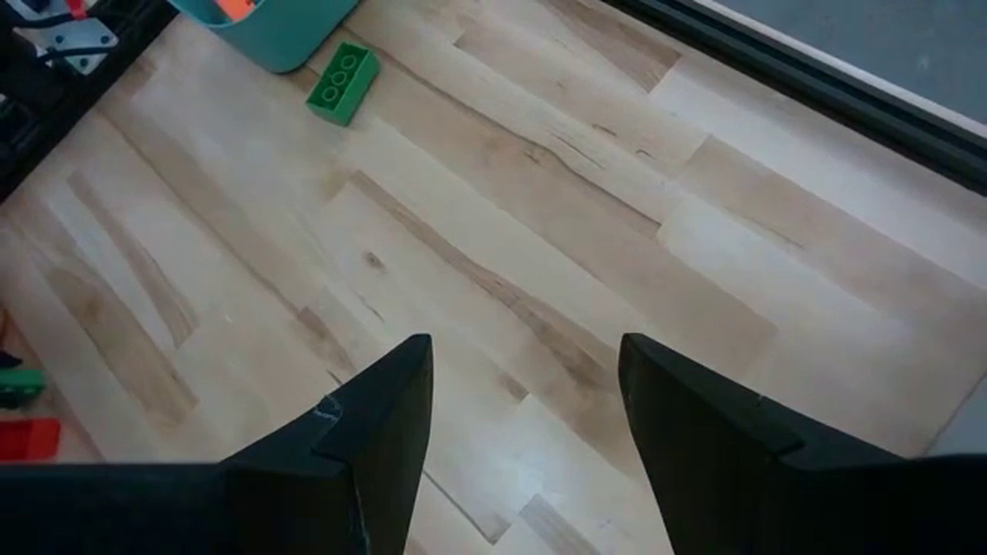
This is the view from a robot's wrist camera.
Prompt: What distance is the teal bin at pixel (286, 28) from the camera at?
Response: 40.9 centimetres

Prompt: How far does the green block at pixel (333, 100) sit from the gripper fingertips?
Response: 36.6 centimetres

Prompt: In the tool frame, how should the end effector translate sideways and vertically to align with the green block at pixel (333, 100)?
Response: 14.0 centimetres left, 4.4 centimetres up

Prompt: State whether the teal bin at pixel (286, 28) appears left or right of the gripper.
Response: left

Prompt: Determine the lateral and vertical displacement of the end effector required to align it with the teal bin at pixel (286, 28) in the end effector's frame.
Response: 18.0 centimetres left, 10.1 centimetres up

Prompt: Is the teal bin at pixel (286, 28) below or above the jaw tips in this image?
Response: above

